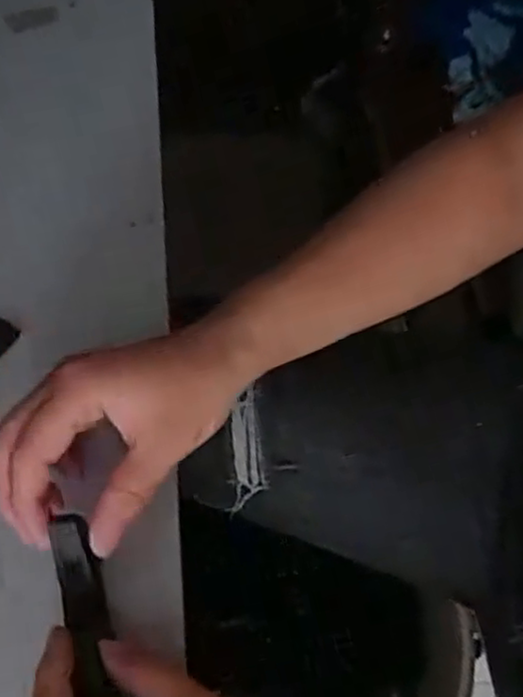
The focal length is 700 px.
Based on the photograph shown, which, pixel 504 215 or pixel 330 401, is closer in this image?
pixel 504 215

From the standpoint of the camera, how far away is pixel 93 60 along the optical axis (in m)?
0.494

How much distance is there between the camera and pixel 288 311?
1.068 feet

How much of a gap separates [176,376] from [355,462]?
0.206m

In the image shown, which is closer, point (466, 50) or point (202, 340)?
point (202, 340)

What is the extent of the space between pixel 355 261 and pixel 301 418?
0.563ft

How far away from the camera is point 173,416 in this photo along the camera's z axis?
29.9cm

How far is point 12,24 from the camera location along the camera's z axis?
1.606ft

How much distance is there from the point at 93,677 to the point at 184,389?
0.127m

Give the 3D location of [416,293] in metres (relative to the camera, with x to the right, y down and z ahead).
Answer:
(0.080, -0.029, 0.382)

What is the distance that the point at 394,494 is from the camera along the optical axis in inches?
18.56

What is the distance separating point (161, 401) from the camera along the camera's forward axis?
29.8 centimetres

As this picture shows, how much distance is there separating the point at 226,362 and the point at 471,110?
1.894 ft

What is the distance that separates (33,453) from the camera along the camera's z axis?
0.910 ft

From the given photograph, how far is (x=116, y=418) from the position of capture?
0.290m

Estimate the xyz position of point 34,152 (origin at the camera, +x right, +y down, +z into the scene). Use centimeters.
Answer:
(-15.2, -13.0, 45.0)

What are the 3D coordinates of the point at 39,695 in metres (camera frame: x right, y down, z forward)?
(-0.086, 0.134, 0.257)

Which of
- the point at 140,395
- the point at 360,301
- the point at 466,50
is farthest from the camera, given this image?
the point at 466,50

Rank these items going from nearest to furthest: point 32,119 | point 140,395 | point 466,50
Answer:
point 140,395 → point 32,119 → point 466,50

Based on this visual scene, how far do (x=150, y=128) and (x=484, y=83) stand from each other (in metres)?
0.434

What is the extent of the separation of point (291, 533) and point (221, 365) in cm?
23.7

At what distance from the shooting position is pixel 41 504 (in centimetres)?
27.9

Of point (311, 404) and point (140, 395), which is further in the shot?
point (311, 404)
